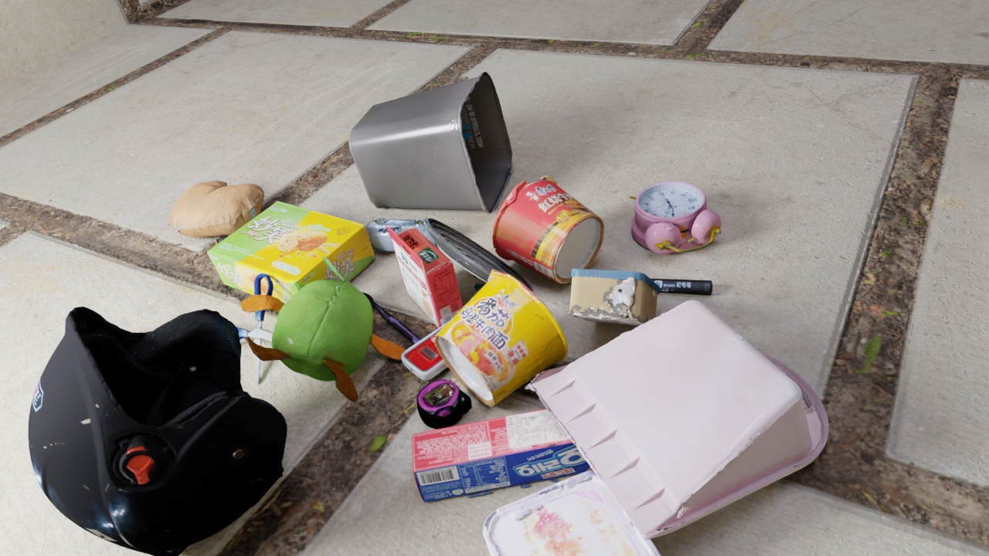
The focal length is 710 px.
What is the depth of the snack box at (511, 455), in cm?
76.4
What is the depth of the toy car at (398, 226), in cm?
112.7
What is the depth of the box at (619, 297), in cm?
86.5
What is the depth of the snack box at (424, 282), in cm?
98.2
